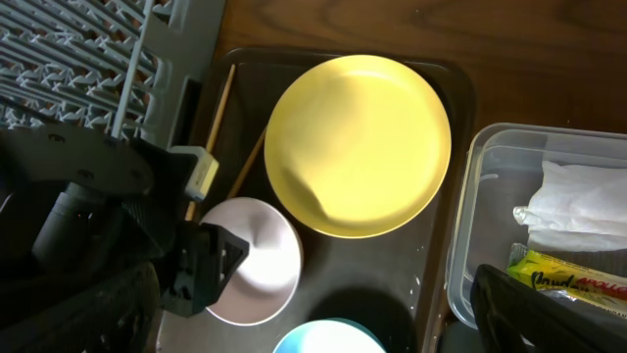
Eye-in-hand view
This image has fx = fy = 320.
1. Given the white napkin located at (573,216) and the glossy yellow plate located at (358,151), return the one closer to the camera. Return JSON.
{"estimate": "white napkin"}
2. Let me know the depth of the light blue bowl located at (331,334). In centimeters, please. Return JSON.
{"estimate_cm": 30.2}
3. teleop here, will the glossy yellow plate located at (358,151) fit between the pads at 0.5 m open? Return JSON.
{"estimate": true}
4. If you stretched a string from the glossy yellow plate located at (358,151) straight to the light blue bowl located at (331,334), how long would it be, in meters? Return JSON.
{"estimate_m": 0.183}
